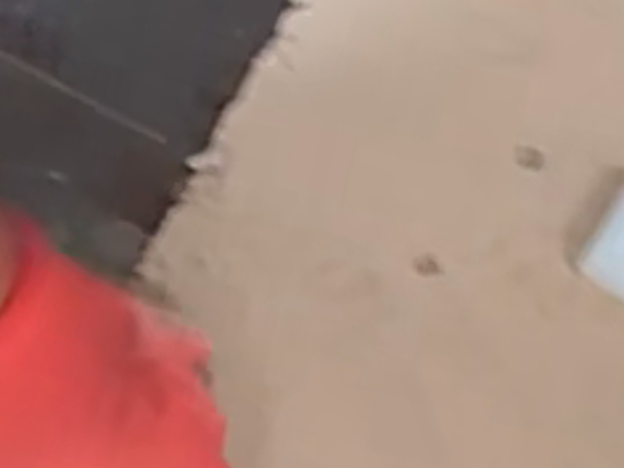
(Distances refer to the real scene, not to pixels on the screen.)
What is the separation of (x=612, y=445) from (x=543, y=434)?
2.6 centimetres

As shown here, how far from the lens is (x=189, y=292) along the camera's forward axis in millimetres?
580

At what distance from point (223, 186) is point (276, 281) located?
0.044m

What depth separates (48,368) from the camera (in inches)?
18.35

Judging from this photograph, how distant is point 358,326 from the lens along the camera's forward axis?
57.9 centimetres

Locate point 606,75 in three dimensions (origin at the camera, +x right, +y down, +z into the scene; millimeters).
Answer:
(121, -65, 597)

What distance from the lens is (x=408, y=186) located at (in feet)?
1.933

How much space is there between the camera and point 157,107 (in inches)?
55.06

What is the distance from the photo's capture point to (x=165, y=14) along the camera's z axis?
1.423m

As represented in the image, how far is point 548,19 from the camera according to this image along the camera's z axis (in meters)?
0.603

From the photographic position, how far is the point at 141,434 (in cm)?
47.6

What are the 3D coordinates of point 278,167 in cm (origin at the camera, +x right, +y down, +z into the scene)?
(-1.3, -2.7, 59.3)

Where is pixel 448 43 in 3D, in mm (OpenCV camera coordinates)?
(56, -79, 602)

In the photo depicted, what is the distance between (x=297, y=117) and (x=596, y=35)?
0.422ft

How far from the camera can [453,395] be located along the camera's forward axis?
571 millimetres

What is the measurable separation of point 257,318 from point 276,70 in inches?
4.09
